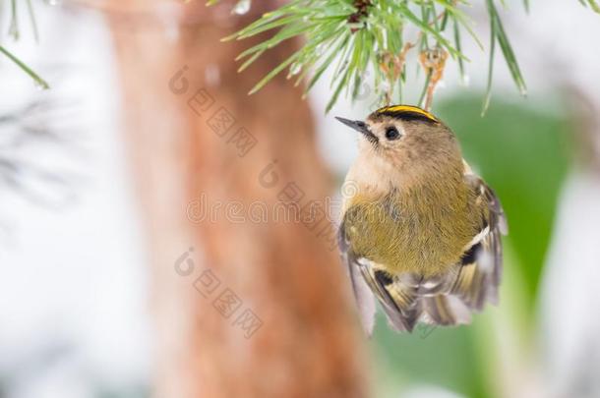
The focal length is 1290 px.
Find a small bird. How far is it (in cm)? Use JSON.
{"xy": [417, 223], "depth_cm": 40.3}
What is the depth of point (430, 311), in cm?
42.1
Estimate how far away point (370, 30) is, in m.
0.350
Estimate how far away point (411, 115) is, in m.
0.373
